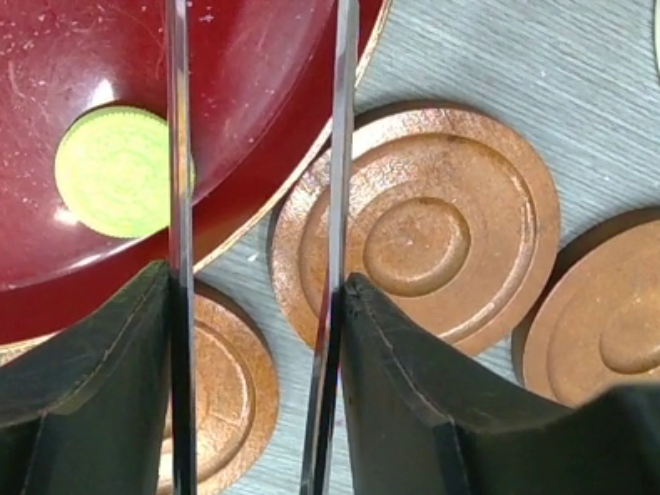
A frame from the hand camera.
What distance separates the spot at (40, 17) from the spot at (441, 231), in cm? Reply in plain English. The vector from the spot at (40, 17) to the spot at (441, 231) has a length of 15.5 cm.
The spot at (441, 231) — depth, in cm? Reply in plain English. Looking through the camera, the spot at (441, 231) is about 24.6 cm away.
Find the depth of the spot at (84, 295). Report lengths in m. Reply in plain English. Along the camera's viewing axis, the spot at (84, 295) is 0.217 m out.
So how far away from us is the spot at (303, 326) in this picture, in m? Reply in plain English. The camera sees the spot at (303, 326) at a depth of 0.247 m.
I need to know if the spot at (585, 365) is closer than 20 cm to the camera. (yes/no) No
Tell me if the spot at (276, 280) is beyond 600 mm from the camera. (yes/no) No
